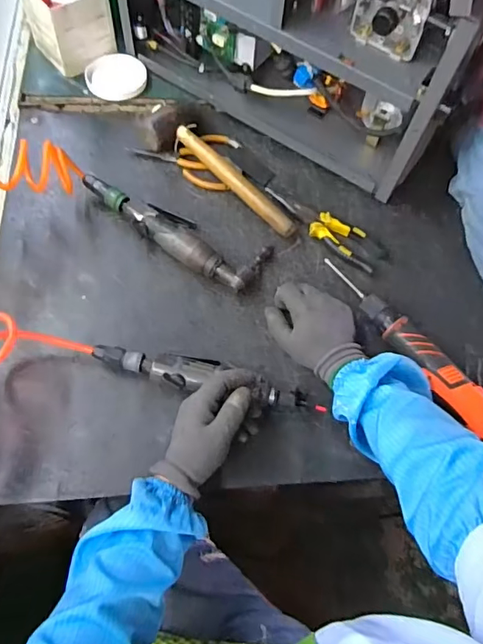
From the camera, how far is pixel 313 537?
121.2cm

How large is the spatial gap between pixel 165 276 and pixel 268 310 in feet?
0.51

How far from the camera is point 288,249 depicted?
0.70 m

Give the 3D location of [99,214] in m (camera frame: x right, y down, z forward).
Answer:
(-0.212, -0.160, 0.701)

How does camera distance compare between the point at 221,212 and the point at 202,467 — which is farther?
the point at 221,212

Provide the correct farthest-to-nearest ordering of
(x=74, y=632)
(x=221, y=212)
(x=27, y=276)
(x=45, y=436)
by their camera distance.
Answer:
(x=221, y=212) → (x=27, y=276) → (x=45, y=436) → (x=74, y=632)

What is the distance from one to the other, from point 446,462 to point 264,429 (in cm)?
22.2

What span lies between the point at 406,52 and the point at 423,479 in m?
0.51

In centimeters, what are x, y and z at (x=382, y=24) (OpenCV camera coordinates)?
(16.7, -35.2, 56.9)

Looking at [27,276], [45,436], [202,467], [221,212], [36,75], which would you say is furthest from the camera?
[36,75]

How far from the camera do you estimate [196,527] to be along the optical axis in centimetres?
47.2

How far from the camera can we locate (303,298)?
0.60m

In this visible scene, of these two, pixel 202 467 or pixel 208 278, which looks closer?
pixel 202 467

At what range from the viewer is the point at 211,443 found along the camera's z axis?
1.630 feet

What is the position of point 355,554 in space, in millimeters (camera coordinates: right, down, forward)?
(292, 598, 1196)

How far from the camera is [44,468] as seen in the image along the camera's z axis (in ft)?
1.76

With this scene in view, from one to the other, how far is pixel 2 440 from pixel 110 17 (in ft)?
2.24

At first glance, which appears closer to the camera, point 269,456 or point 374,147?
point 269,456

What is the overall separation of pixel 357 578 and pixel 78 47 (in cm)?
130.0

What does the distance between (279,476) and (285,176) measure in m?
0.46

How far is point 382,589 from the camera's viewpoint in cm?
116.1

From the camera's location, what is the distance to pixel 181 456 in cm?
50.6

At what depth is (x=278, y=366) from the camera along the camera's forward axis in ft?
2.02
